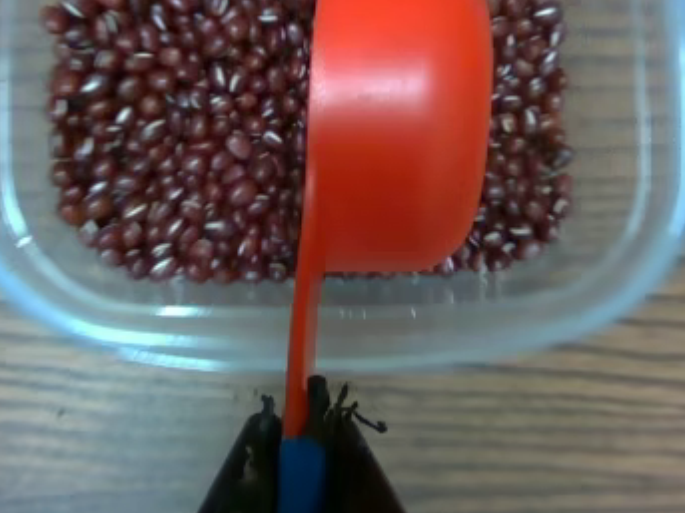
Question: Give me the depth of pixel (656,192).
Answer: 14.4 centimetres from the camera.

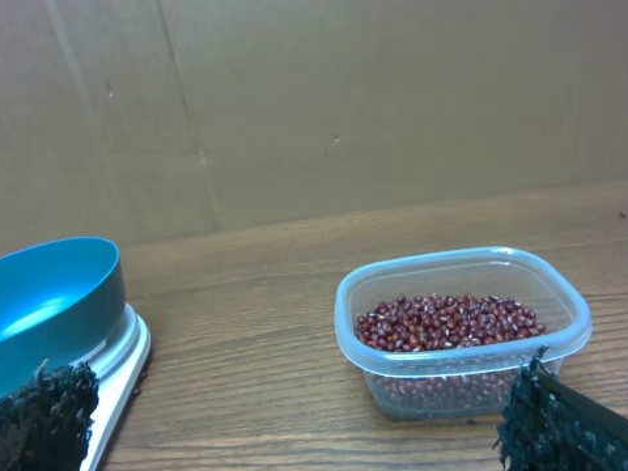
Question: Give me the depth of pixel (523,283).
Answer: 32.8 centimetres from the camera.

